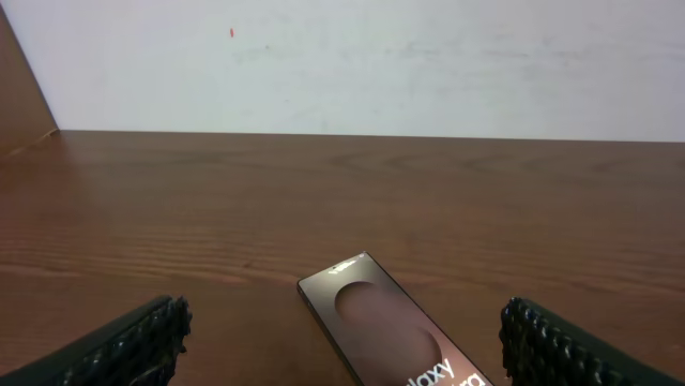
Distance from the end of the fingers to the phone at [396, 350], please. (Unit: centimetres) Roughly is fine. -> 18 centimetres away.
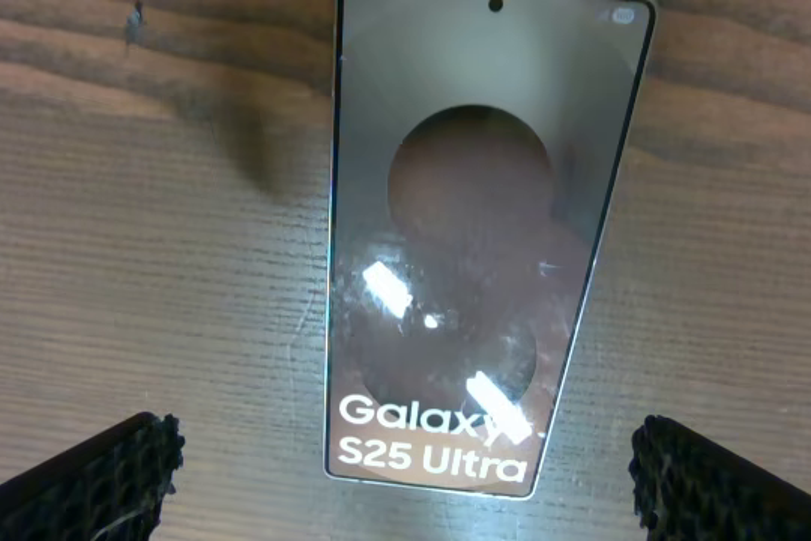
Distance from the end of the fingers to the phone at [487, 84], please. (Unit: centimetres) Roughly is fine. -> 9 centimetres away.
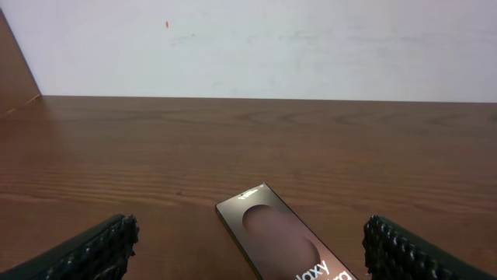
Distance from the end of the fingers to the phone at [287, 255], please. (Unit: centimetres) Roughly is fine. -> 18 centimetres away.
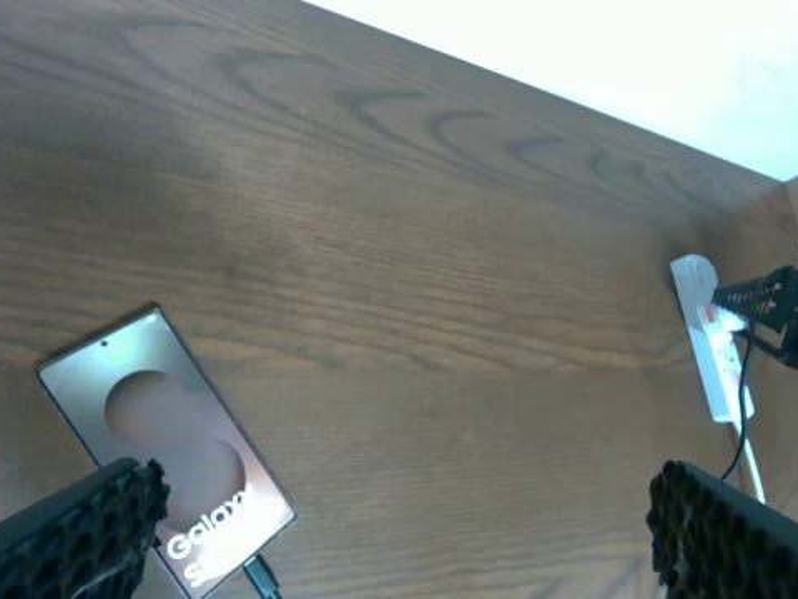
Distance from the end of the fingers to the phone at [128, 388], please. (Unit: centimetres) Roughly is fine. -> 28 centimetres away.
